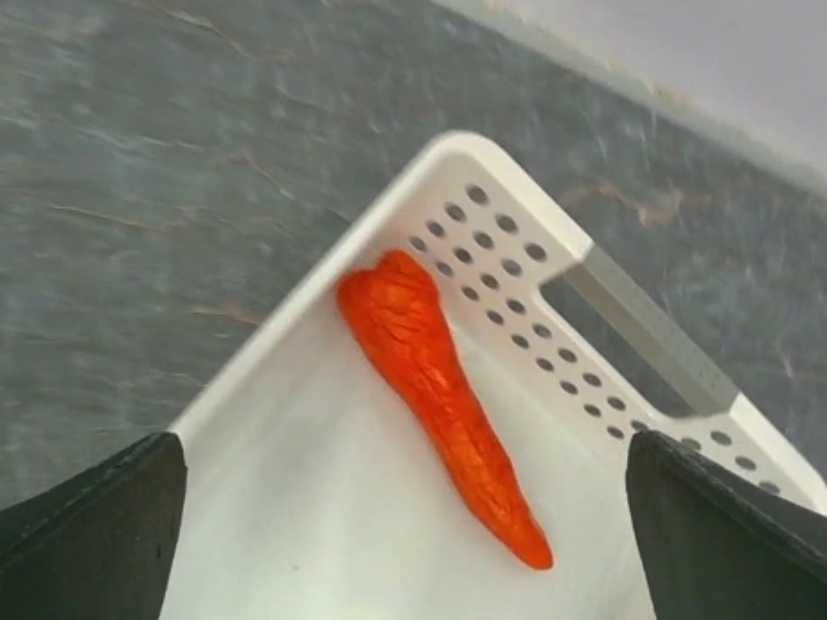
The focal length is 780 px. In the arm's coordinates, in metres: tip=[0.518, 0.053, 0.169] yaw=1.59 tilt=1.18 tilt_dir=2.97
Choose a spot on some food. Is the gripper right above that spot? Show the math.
Food: pixel (387, 293)
Where the gripper would land: (238, 497)
Error right in the picture ≈ 0.045 m
Error up in the picture ≈ 0.075 m
Picture right, in the arm's axes = (cos(yaw), sin(yaw)) = (cos(1.59), sin(1.59)) = (-0.019, 1.000)
Picture up, in the arm's axes = (-sin(yaw), cos(yaw)) = (-1.000, -0.019)
Move = error right × picture right + error up × picture up = 0.045 × (-0.019, 1.000) + 0.075 × (-1.000, -0.019) = (-0.076, 0.044) m
New position = tip + move = (0.518, 0.053) + (-0.076, 0.044) = (0.442, 0.097) m
Distance to move = √((-0.076)² + 0.044²) = 0.088 m
Lined up (within 0.02 m)? 0.088 ≥ 0.02, so no
